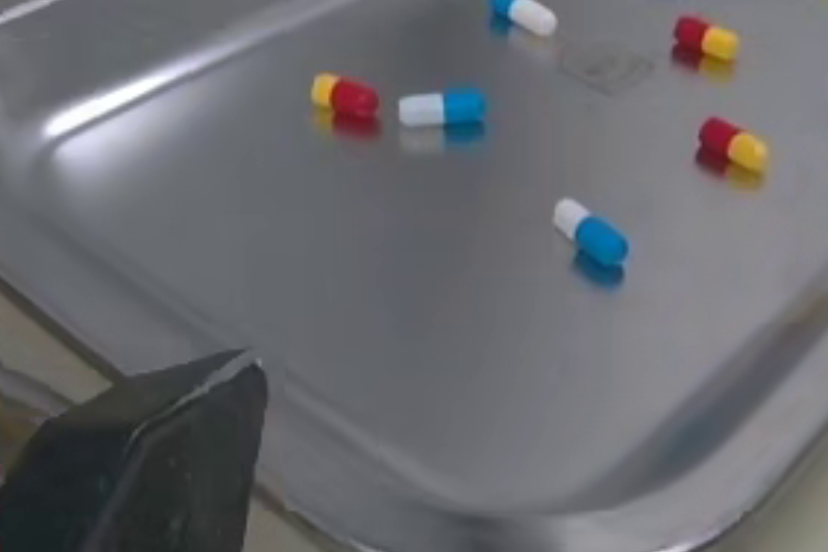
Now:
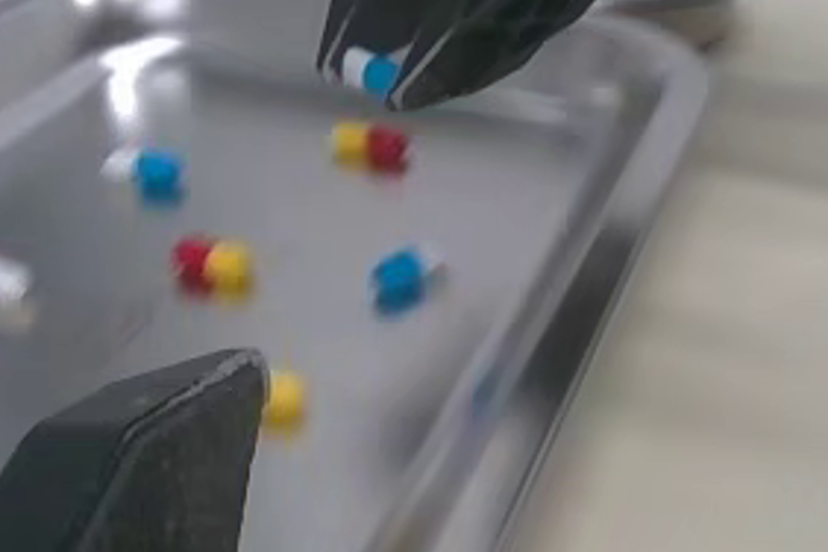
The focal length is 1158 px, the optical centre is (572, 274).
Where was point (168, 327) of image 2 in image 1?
[662, 84]
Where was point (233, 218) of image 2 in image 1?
[725, 9]
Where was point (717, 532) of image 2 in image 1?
out of view
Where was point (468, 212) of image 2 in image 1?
out of view
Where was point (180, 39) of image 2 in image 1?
out of view
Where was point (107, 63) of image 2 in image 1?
out of view
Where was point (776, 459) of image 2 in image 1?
out of view
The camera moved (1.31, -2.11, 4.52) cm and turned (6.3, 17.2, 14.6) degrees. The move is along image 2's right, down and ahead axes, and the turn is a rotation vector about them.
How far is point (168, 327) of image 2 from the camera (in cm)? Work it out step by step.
In image 1: (662, 84)
Lens distortion: small
With the camera's turn undone = (662, 84) rotated by (-6.3, -17.2, -14.6) degrees = (278, 237)
Parallax in x = 278 - 168 = 110 px
Pixels from centre = 278 - 572 = -294 px
Depth = (focal length * move right - pixels from centre * move ahead) / parallax = (1158 * 1.31 - (-294) * 4.52) / 110 = (1516.98 - (-1328.88)) / 110 = 2845.86 / 110 = 25.9 cm
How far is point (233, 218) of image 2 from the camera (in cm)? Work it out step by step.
In image 1: (725, 9)
Lens distortion: small
With the camera's turn undone = (725, 9) rotated by (-6.3, -17.2, -14.6) degrees = (323, 152)
Parallax in x = 323 - 233 = 90 px
Pixels from centre = 323 - 572 = -249 px
Depth = (focal length * move right - pixels from centre * move ahead) / parallax = (1158 * 1.31 - (-249) * 4.52) / 90 = (1516.98 - (-1125.48)) / 90 = 2642.46 / 90 = 29.4 cm
